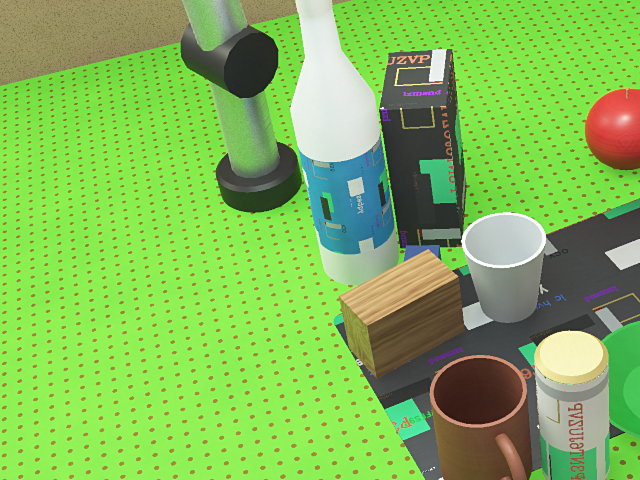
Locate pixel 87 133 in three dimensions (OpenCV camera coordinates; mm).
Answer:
(-275, -126, 1464)

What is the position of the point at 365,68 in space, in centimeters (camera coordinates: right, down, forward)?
(5.4, -20.4, 147.5)

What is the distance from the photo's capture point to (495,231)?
3.681ft

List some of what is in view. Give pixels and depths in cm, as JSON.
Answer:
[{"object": "can", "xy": [573, 406], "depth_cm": 89.7}, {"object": "bottle", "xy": [341, 155], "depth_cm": 108.9}]

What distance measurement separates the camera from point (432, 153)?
44.73 inches

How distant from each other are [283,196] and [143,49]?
15.83 inches

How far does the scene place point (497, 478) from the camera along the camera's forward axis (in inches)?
37.61

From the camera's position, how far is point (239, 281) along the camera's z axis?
1.222 meters

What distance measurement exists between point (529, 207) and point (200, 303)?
13.40 inches

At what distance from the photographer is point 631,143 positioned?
3.960 ft

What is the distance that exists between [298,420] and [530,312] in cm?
23.2

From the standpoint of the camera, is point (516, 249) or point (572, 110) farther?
point (572, 110)

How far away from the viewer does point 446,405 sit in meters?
0.987

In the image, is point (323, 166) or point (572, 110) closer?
point (323, 166)

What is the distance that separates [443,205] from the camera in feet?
3.856

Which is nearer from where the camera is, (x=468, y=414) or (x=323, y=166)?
(x=468, y=414)

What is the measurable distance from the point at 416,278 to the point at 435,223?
0.397 ft

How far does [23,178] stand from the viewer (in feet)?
4.642
